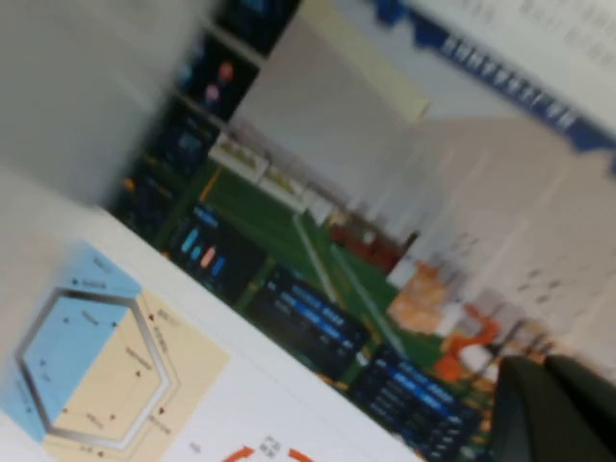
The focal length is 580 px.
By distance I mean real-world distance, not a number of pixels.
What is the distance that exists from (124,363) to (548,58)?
147 millimetres

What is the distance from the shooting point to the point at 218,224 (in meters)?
0.167

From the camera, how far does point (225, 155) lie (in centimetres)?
16.8

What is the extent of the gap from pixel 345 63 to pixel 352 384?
9.0 cm

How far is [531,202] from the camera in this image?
15.9 cm

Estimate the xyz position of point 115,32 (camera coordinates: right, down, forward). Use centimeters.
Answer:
(-5.9, -6.5, 18.2)

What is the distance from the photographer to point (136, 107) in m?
0.179

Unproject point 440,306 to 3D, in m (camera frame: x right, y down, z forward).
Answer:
(0.036, 0.017, 0.158)

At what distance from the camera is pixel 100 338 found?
0.176 meters

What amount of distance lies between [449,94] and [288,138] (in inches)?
1.80

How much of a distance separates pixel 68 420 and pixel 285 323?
0.076 meters

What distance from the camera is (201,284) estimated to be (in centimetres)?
16.9

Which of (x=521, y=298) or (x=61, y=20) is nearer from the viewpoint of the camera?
(x=521, y=298)

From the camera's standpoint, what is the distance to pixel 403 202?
16.1 cm

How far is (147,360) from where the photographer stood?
17.5cm

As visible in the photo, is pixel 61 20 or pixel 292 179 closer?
pixel 292 179

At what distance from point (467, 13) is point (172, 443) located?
0.146m

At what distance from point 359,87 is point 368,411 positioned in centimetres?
9.0

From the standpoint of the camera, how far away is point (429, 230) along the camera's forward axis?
0.526 ft

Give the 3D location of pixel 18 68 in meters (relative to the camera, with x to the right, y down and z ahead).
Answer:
(-0.092, -0.056, 0.190)
